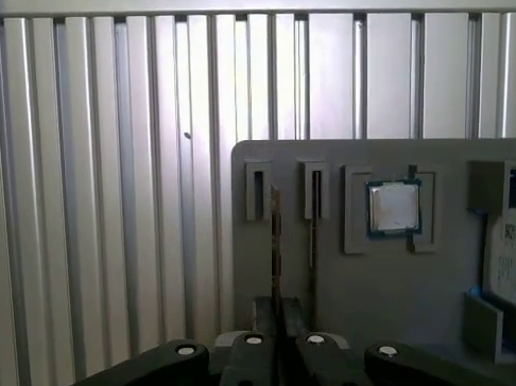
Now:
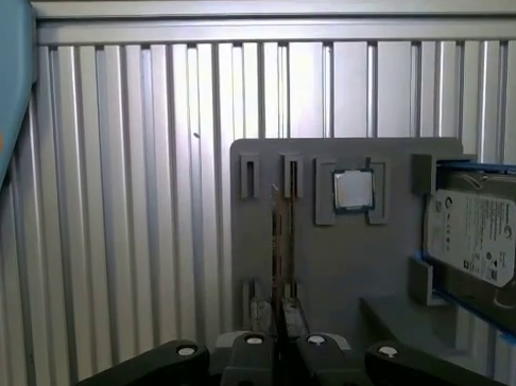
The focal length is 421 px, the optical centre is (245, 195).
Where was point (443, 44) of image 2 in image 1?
[510, 16]
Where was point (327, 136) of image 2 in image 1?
[358, 137]
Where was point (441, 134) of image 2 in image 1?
[505, 134]
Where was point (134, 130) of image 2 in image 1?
[105, 129]
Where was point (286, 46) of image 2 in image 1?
[304, 18]
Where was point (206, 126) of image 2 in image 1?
[200, 124]
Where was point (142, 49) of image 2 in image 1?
[116, 22]
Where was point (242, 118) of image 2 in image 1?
[247, 112]
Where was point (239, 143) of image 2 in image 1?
[244, 147]
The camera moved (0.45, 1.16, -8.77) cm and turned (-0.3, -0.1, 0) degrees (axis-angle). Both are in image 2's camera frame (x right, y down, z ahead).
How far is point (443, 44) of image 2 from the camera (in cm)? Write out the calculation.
Same point in image 1: (510, 16)
Lens distortion: small
Corrected for the turn = (510, 16) rotated by (0.3, 0.1, 0) degrees = (512, 13)
Disparity in x = 512 - 443 = 69 px
Pixels from centre = 512 - 245 = 267 px
Depth = (focal length × move right - pixels from centre × move ahead) / disparity = (421 × 0.45 - 267 × (-8.77)) / 69 = (189.45 - (-2341.59)) / 69 = 2531.04 / 69 = 36.7 cm
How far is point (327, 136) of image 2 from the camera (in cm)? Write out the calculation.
Same point in image 1: (358, 137)
Lens distortion: small
Corrected for the turn = (358, 137) rotated by (0.3, 0.1, 0) degrees = (359, 135)
Disparity in x = 359 - 327 = 32 px
Pixels from centre = 359 - 245 = 114 px
Depth = (focal length × move right - pixels from centre × move ahead) / disparity = (421 × 0.45 - 114 × (-8.77)) / 32 = (189.45 - (-999.78)) / 32 = 1189.23 / 32 = 37.2 cm
